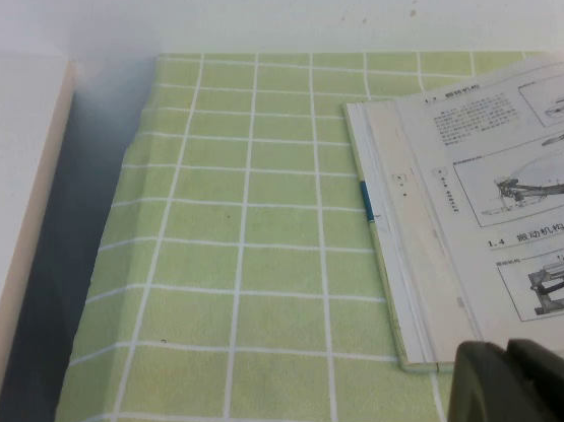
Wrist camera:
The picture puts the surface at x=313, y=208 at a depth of 38.7 cm.
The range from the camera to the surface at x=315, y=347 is 30.0 cm.
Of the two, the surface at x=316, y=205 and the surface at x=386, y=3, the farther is the surface at x=386, y=3.
